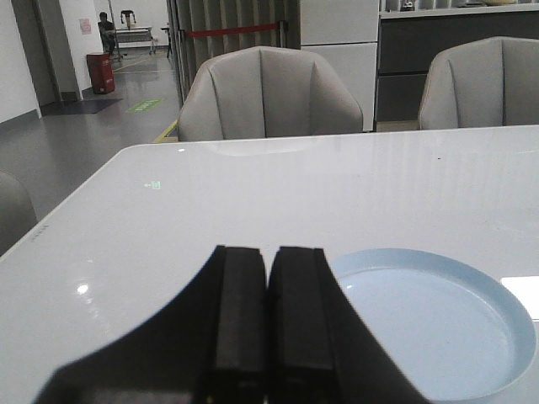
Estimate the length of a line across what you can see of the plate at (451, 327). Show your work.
Actual size ≈ 16.6 cm
Edge pixels: (392, 249), (501, 389)
Size in pixels = √((501 − 392)² + (389 − 249)²) = 177 px
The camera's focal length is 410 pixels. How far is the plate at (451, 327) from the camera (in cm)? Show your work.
Distance = focal length × actual size ÷ size in pixels = 410 × 16.6 ÷ 177 = 38.5 cm
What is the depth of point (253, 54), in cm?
117.8
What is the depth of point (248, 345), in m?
0.076
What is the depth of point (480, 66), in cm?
105.4
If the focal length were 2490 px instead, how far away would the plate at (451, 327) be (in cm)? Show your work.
Distance = focal length × actual size ÷ size in pixels = 2490 × 16.6 ÷ 177 = 233.5 cm
